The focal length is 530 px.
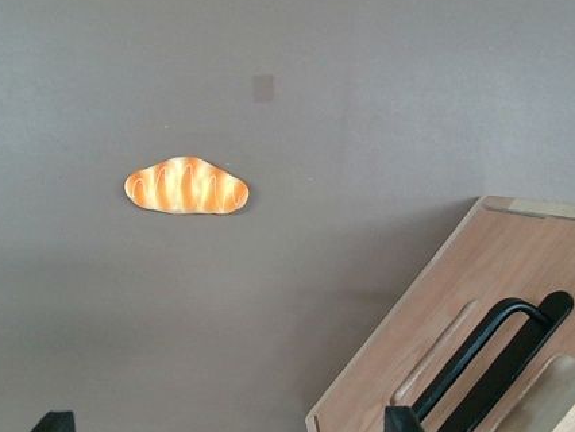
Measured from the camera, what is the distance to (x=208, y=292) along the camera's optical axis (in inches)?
24.99

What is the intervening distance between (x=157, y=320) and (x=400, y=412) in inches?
21.07

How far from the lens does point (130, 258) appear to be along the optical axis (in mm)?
631

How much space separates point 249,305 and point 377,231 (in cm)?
18.0

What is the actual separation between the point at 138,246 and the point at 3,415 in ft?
0.908

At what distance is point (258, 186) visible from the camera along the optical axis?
2.063 ft

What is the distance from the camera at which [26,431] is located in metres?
0.640

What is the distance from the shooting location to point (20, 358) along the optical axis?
0.632 m

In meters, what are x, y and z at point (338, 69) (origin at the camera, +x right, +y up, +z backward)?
(0.059, 0.174, -0.627)

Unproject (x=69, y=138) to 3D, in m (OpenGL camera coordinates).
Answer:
(-0.262, 0.093, -0.619)

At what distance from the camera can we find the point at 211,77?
62.0 cm

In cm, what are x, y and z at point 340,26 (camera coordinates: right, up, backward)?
(6.2, 22.3, -62.2)

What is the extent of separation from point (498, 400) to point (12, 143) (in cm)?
58.1

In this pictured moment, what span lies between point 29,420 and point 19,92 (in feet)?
1.333

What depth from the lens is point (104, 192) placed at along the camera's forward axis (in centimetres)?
62.4

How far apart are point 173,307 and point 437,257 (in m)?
0.323

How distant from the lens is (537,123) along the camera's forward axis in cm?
64.0

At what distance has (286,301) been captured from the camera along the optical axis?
63.8 centimetres
